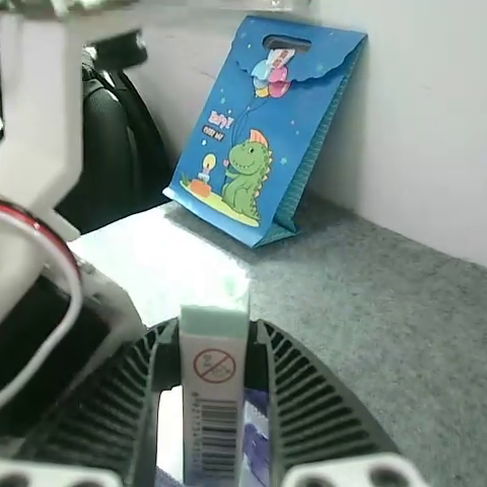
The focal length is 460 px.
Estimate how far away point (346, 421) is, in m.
0.089
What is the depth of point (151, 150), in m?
0.826
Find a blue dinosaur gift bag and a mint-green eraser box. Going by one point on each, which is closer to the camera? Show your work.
Blue dinosaur gift bag: pixel (263, 132), depth ≈ 51.2 cm
Mint-green eraser box: pixel (213, 391), depth ≈ 12.6 cm
Comparison: 12.6 < 51.2
Closer to the camera: mint-green eraser box
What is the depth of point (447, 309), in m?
0.430
